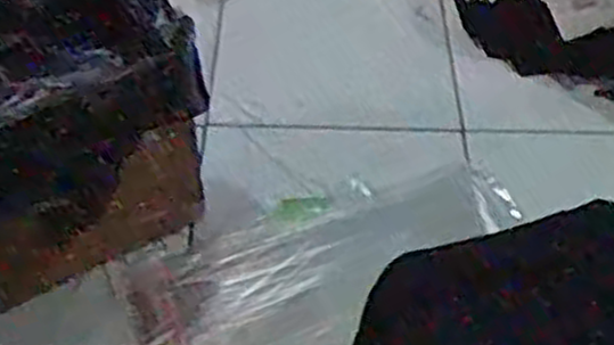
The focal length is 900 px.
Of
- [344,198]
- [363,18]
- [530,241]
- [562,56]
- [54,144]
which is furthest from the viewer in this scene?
[363,18]

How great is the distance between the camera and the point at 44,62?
814mm

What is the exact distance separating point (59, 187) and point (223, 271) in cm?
17.1

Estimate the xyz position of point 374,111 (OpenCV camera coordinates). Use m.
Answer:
(0.080, -0.073, 1.065)

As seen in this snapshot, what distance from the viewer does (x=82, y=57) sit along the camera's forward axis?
2.674 ft

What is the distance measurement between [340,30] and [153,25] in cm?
44.1

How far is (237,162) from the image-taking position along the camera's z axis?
0.968m

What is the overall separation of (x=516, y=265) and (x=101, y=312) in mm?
437

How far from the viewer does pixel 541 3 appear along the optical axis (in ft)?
3.410

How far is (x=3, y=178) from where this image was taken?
820 mm

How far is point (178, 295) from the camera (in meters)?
0.847

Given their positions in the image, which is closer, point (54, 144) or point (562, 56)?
point (54, 144)

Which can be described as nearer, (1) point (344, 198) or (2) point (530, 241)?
(2) point (530, 241)

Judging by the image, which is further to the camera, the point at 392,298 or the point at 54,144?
the point at 54,144

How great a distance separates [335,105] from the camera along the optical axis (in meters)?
1.086

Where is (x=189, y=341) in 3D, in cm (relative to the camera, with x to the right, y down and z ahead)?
(-10.5, 15.1, 82.4)

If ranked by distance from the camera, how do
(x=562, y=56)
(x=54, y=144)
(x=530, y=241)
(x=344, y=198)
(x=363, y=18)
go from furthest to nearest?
1. (x=363, y=18)
2. (x=562, y=56)
3. (x=344, y=198)
4. (x=54, y=144)
5. (x=530, y=241)

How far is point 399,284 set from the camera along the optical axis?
549mm

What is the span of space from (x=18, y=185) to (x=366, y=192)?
358 mm

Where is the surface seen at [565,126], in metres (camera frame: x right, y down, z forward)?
(0.297, -0.052, 1.029)

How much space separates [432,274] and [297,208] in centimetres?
39.8

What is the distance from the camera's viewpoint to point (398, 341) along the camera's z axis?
550 mm

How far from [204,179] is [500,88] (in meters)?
0.383
